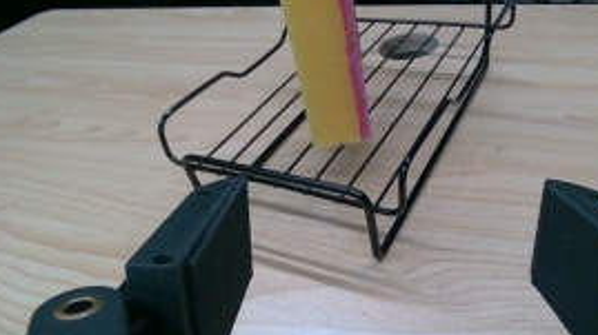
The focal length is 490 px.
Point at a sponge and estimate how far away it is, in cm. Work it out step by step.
Pixel: (341, 92)
Opposite edges: (293, 39), (356, 25)
Size in the image = √((356 - 293)² + (39 - 25)²) = 65 px
Real size ≈ 2.8 cm
Depth = focal length · real size / size in the image = 490 · 2.8 / 65 = 21.1 cm
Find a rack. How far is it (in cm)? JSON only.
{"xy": [427, 56], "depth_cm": 38.4}
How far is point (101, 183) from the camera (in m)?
0.326
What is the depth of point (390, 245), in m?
0.242
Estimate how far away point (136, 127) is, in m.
0.374
